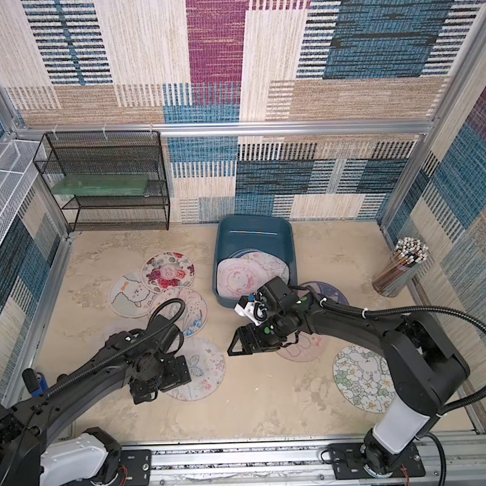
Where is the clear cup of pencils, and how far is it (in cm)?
(408, 251), 90.3 cm
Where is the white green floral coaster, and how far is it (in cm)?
(349, 369), 89.1 cm
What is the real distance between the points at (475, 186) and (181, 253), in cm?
84.4
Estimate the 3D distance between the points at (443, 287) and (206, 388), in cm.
74.0
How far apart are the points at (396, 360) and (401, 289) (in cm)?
61.5
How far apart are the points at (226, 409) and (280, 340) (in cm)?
22.9
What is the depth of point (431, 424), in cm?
54.3
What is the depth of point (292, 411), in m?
0.830
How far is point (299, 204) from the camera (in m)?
1.221
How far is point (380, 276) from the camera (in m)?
1.028
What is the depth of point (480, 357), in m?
0.842
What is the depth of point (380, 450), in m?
0.654
